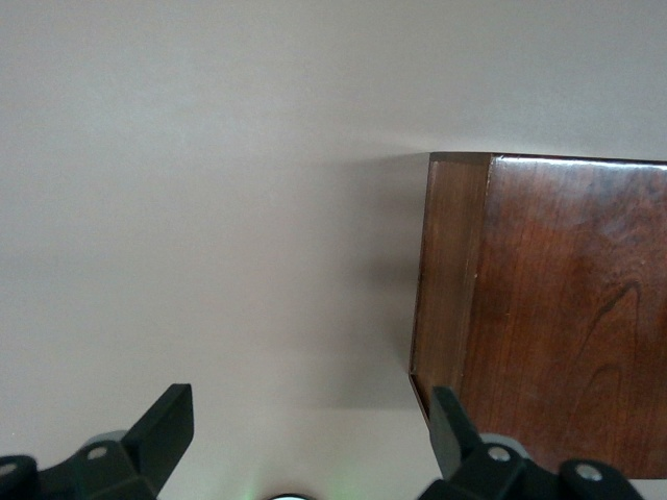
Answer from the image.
How far is point (306, 171) to point (83, 17)? (Unit: metres) -> 0.342m
How much farther from the viewer is point (338, 219) than point (592, 348)? (Unit: metres) -> 0.179m
Let me know the depth of point (426, 175). (Unit: metres) -> 0.572m
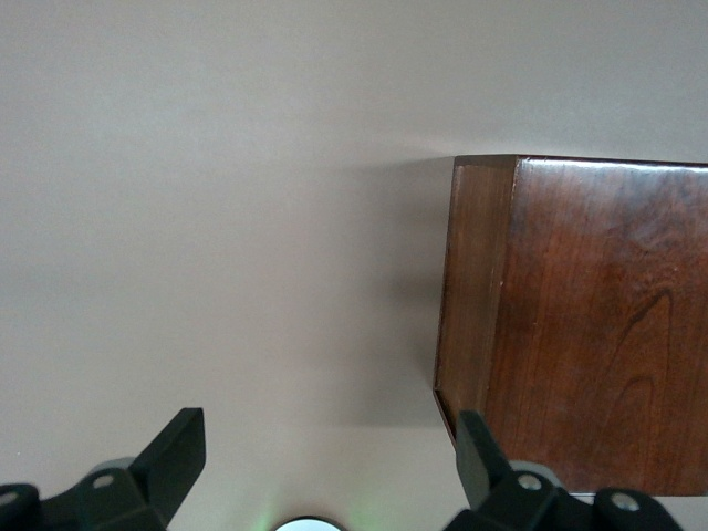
How far is point (383, 116) to point (398, 41)? (Unit: metres) -> 0.092m
How much farther from the viewer is point (405, 308) than point (528, 297)? (Unit: metres) -> 0.228m
Let me know the depth of point (383, 116). (Unit: metres) -> 0.557m
